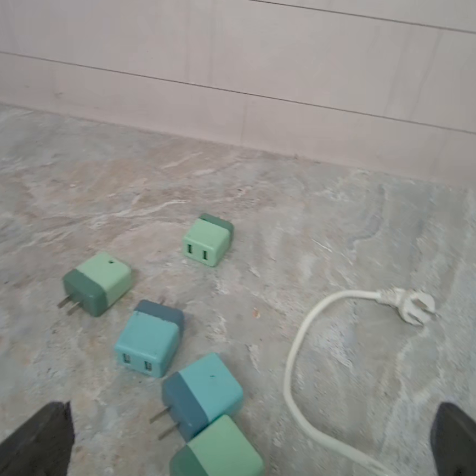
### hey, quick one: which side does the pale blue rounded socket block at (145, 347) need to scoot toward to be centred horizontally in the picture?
right

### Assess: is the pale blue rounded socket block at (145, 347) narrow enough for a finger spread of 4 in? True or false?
true

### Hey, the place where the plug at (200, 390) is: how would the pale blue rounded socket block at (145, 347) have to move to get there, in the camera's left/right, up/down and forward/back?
1.7 in to the right; 0.8 in down; 0.9 in back

